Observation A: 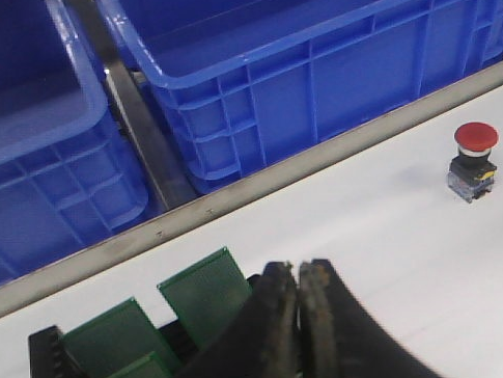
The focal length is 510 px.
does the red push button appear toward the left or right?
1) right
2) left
1
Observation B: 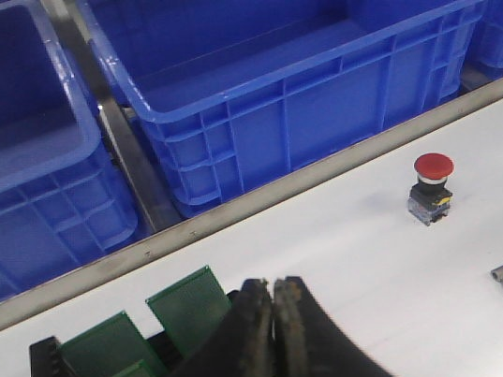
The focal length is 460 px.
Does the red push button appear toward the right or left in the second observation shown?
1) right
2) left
1
